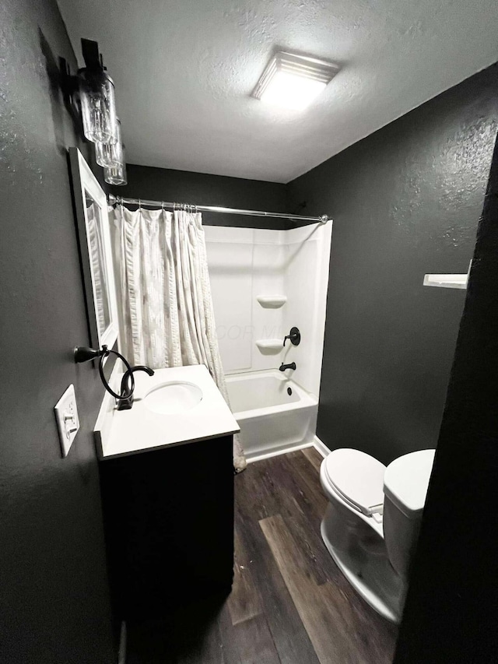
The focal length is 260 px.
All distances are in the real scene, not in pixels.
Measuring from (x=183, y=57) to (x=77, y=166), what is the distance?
677 millimetres

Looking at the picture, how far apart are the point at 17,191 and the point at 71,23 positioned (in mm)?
912

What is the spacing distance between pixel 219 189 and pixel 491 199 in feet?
7.54

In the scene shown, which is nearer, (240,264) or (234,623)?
(234,623)

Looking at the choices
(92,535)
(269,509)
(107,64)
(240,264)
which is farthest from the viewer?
(240,264)

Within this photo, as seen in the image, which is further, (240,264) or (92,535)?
(240,264)

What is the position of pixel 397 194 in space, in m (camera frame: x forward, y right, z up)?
(1.44, 0.83, 0.77)

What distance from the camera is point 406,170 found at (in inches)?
54.0

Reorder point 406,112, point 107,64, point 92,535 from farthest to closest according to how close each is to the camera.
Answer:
1. point 406,112
2. point 107,64
3. point 92,535

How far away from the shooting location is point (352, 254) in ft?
5.86

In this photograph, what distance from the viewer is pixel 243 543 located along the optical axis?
1469mm

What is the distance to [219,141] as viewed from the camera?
65.7 inches

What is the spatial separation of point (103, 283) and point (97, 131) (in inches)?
24.4

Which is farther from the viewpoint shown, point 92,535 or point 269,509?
point 269,509

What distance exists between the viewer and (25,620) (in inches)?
14.8

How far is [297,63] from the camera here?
1.03 meters

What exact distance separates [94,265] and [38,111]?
0.56 metres

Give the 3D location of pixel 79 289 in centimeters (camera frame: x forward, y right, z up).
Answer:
(83, -55, 14)

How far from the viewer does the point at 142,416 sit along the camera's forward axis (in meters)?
1.22

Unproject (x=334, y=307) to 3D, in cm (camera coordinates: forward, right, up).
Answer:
(200, 67, 19)

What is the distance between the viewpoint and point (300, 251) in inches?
92.6

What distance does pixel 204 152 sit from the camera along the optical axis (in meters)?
1.83

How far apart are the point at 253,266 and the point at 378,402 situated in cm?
164
